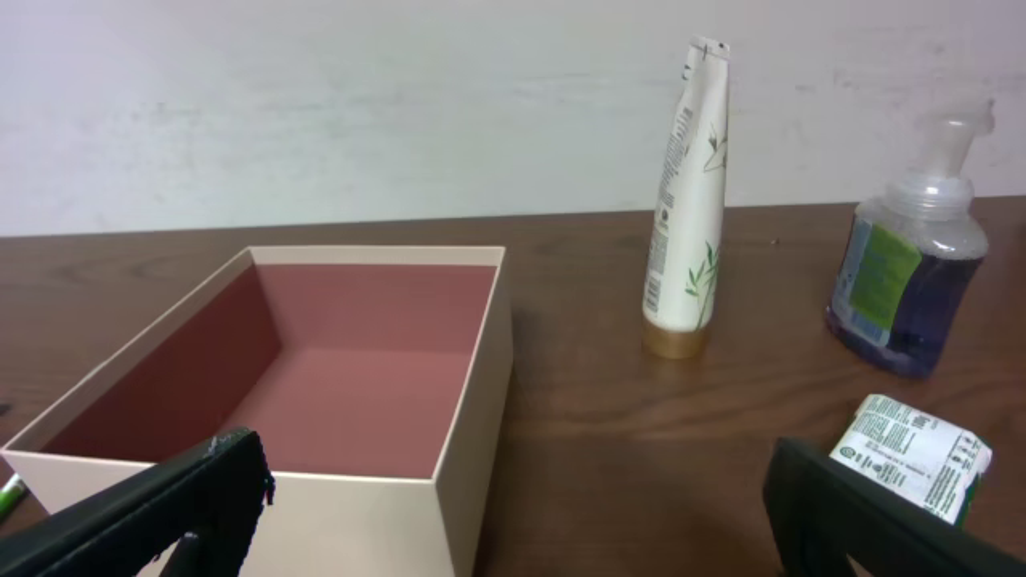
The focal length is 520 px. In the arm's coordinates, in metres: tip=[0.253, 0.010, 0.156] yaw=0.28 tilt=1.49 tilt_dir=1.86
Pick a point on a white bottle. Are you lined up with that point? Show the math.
White bottle: pixel (690, 207)
Spot straight below the gripper: below the picture
Offset right in the picture: about 0.105 m
Offset up in the picture: about 0.234 m
Picture right, in the arm's axes = (cos(yaw), sin(yaw)) = (cos(0.28), sin(0.28)) = (0.961, 0.276)
Picture up, in the arm's axes = (-sin(yaw), cos(yaw)) = (-0.276, 0.961)
Move = offset right * picture right + offset up * picture up = 0.105 * (0.961, 0.276) + 0.234 * (-0.276, 0.961) = (0.036, 0.254) m
Target = tip + move = (0.253, 0.010) + (0.036, 0.254) = (0.289, 0.264) m
Length of the move = sqrt(0.036^2 + 0.254^2) = 0.257 m
Lined up (within 0.02 m)? 0.257 >= 0.02, so no
